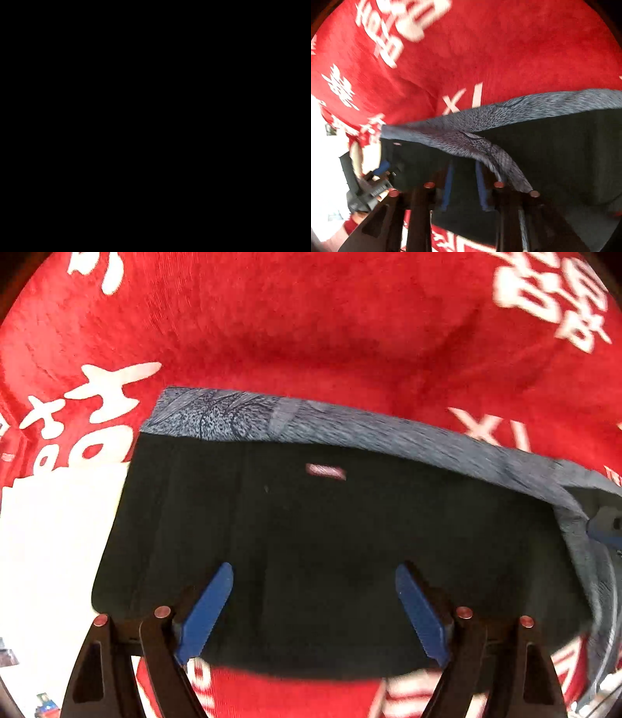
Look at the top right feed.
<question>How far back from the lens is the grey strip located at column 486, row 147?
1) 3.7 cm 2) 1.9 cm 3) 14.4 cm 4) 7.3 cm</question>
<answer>3) 14.4 cm</answer>
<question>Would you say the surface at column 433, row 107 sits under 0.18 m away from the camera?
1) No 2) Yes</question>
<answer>1) No</answer>
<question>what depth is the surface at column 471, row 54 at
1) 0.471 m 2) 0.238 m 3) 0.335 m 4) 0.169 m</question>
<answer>4) 0.169 m</answer>
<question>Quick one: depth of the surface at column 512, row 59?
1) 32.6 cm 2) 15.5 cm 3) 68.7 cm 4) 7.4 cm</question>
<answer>2) 15.5 cm</answer>
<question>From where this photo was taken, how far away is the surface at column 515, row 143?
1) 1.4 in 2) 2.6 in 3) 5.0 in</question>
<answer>3) 5.0 in</answer>
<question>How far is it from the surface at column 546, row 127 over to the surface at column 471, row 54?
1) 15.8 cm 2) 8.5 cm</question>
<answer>1) 15.8 cm</answer>
